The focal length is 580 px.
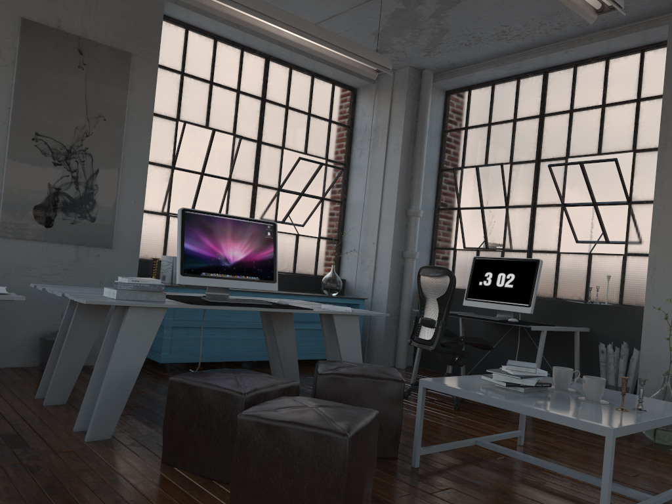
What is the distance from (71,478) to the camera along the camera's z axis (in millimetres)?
2360

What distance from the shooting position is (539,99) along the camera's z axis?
5.81m

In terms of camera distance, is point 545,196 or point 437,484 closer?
point 437,484

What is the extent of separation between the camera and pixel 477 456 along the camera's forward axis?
3.23 metres

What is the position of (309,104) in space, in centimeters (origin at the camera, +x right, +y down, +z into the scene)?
(-30, -184, 651)

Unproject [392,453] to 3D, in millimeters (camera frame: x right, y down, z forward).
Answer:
(291, 964, 3021)

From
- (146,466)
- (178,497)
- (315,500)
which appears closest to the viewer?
(315,500)

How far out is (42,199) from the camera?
4.48 m

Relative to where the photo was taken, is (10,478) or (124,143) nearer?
(10,478)

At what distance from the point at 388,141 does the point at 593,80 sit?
6.92 ft

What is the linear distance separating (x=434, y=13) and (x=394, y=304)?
2.91m

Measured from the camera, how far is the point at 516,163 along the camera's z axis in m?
5.94

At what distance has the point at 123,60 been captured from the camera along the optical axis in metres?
4.83

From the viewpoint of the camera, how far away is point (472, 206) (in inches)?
249

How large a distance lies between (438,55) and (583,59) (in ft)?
4.50

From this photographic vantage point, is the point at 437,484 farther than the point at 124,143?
No

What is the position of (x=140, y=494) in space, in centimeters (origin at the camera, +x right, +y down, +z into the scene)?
(-76, 88, 227)

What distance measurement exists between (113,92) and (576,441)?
14.4 ft

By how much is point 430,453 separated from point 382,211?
3.61 metres

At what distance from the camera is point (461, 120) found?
6533mm

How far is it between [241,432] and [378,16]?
13.9 ft

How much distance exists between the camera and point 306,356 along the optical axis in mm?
5716

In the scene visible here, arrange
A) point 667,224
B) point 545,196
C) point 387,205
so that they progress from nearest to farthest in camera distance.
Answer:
point 667,224
point 545,196
point 387,205
